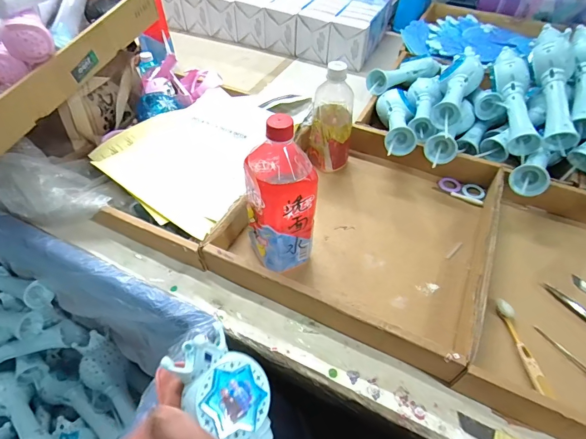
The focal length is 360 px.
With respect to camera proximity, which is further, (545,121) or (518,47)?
(518,47)

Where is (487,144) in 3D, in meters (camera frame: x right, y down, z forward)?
(0.347, -0.134, 0.646)

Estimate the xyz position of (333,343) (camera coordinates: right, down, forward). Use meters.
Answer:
(0.052, 0.156, 0.458)

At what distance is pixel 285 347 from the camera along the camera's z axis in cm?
44.7

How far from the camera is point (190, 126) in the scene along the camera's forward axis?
2.152ft

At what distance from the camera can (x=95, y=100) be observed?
0.61 m

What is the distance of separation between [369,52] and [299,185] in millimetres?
709

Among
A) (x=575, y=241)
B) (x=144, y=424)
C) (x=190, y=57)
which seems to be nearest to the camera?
(x=144, y=424)

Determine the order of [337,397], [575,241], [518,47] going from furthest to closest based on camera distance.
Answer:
[518,47] → [575,241] → [337,397]

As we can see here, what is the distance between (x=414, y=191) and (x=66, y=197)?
1.787 feet

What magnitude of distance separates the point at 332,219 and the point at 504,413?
331mm

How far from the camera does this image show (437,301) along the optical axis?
1.627 feet

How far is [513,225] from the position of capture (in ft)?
1.95

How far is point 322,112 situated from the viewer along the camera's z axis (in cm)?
65.5

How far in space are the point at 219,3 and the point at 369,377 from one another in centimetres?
96.2

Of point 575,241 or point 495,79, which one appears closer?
point 575,241

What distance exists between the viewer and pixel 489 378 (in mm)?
376

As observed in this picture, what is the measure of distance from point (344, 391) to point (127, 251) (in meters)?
0.36

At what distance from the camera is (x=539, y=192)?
1.767ft

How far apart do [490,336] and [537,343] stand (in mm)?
64

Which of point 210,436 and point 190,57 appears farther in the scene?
point 190,57

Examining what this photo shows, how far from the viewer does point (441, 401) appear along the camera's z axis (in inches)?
16.21

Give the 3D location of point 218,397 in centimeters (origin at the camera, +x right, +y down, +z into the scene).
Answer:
(-6.4, 15.4, 31.4)
